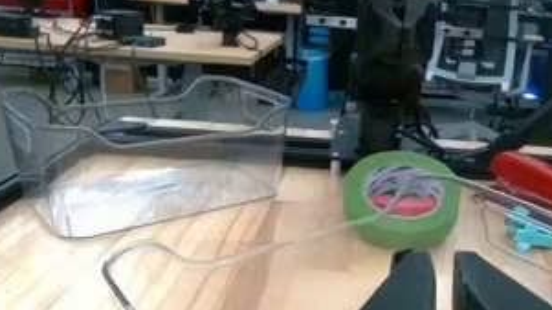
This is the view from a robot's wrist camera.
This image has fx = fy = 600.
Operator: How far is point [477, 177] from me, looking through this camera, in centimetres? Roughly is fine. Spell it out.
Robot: seventy-four centimetres
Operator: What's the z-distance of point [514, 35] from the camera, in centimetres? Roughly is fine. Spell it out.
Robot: three hundred twenty-four centimetres
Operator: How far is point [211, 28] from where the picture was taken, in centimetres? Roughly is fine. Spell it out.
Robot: two hundred fifty-three centimetres
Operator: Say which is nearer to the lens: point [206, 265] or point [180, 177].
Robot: point [206, 265]
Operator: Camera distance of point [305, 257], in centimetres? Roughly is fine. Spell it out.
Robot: fifty-three centimetres
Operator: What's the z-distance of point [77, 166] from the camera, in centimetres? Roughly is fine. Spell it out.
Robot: fifty-eight centimetres
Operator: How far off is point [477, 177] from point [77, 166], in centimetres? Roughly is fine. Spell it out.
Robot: forty-six centimetres
